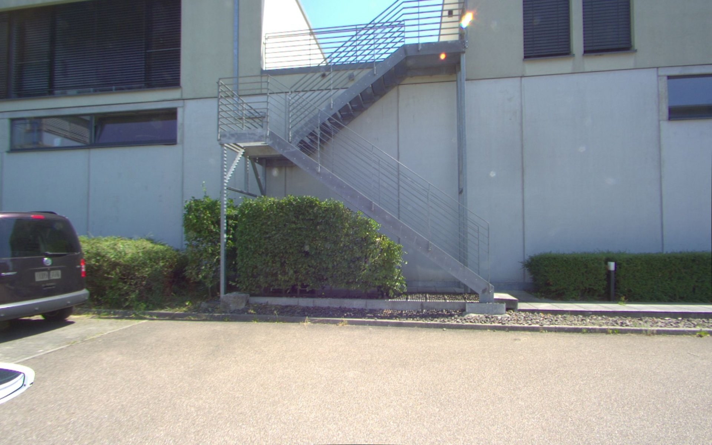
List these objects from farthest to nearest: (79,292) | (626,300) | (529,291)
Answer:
(529,291) > (626,300) > (79,292)

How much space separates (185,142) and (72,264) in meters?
4.68

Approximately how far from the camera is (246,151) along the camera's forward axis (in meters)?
8.18

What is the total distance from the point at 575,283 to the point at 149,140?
10.9m

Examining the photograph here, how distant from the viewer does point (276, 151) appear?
26.6 feet

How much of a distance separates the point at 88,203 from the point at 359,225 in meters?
8.43

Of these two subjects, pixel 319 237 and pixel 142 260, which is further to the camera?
pixel 142 260

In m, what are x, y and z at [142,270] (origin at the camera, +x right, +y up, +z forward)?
(-4.23, -0.78, 7.19)

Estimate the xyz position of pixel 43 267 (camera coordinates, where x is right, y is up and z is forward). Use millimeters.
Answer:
(-4813, -566, 5591)

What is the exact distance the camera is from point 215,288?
301 inches

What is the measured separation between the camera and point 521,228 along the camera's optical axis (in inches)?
332

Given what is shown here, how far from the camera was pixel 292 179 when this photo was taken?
930 cm

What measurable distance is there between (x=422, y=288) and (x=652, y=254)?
4.49 meters

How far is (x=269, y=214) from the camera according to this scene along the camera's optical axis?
22.7ft

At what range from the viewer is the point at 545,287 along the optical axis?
294 inches

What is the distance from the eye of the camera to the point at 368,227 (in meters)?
6.60

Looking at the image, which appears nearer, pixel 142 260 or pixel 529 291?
pixel 142 260

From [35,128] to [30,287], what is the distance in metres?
8.80

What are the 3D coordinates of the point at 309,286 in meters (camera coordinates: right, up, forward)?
(-0.94, -1.09, 7.23)

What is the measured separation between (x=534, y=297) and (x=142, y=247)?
8167mm

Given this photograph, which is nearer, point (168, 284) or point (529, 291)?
point (168, 284)

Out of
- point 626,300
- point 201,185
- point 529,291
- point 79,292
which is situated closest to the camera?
point 79,292

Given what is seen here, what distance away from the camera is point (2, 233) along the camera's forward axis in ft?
17.0
